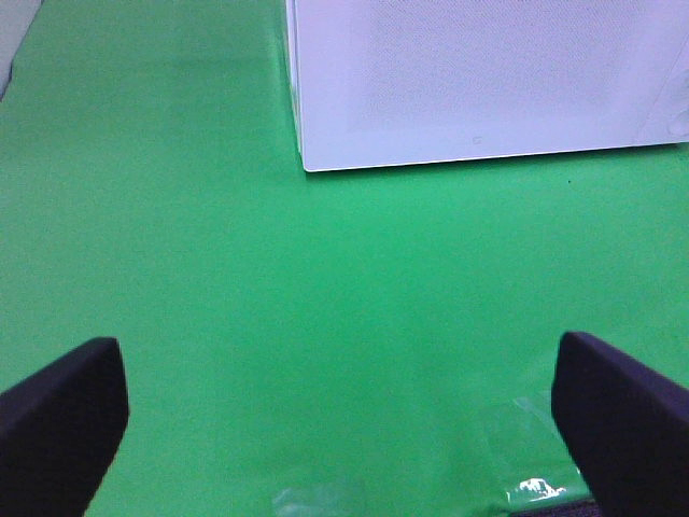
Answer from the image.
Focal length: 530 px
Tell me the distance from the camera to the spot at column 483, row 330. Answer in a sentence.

The depth is 431 mm.

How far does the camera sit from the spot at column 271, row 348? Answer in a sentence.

It's roughly 419 mm from the lens.

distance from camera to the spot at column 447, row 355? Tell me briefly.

415 mm or so.

